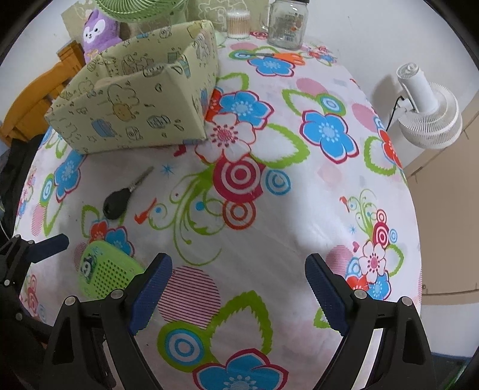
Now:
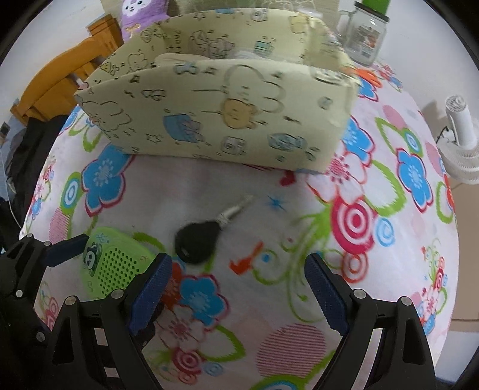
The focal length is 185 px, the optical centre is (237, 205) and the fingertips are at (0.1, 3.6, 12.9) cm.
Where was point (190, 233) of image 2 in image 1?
[112, 198]
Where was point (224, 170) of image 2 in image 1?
[138, 154]
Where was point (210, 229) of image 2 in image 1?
[124, 193]
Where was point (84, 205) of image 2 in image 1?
[55, 195]
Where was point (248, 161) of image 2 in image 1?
[150, 143]
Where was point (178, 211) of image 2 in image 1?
[108, 186]
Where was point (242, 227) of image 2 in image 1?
[143, 190]
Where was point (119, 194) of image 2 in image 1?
[76, 182]
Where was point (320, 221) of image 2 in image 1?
[202, 178]
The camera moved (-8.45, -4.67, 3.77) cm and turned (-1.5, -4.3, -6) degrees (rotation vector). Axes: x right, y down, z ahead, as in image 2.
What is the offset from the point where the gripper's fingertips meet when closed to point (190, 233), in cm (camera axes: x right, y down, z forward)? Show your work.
Match in image 1: (112, 198)
Lens distortion: too large to triangulate
Depth ≈ 13.9 cm
Right of the camera ≈ -3.7 cm
Down from the camera ≈ 2.2 cm
From the fingertips = (right, down, depth) - fingertips = (-3.7, 2.2, 13.9) - (0.1, 3.6, 12.9) = (-3.8, -1.4, 1.0) cm
Between the fingers? maybe
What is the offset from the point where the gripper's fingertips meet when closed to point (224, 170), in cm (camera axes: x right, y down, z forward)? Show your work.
Match in image 1: (138, 154)
Lens distortion: too large to triangulate
Depth ≈ 15.6 cm
Right of the camera = (x - centre x) × depth / focal length = (224 - 237) × 15.6 / 185 = -1.1 cm
Down from the camera = (y - centre y) × depth / focal length = (170 - 205) × 15.6 / 185 = -3.0 cm
From the fingertips = (right, down, depth) - fingertips = (-1.1, -3.0, 15.6) - (0.1, 3.6, 12.9) = (-1.2, -6.6, 2.7) cm
Between the fingers? no
